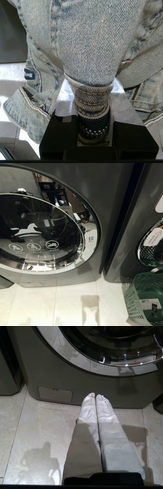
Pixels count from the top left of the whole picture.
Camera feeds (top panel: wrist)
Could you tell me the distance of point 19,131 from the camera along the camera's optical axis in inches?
25.18

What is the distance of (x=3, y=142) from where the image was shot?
2.025ft

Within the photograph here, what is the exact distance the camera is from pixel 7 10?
1.566ft

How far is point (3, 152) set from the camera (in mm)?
404

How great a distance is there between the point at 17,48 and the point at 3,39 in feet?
0.243

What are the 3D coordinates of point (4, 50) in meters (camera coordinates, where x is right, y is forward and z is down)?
(-0.355, 0.658, -0.142)

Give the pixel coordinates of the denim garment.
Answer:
[90,43]

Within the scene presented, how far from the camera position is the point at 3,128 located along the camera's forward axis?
639 millimetres

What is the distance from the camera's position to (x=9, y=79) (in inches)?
28.84

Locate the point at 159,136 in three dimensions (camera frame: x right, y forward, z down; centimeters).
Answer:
(36.6, 69.8, 25.9)

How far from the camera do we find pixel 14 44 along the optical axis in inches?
24.83

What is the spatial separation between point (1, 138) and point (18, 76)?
29.9 cm

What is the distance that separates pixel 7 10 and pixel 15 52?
0.771 ft

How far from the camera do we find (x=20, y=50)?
2.210ft

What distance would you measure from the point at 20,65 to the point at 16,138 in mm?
367
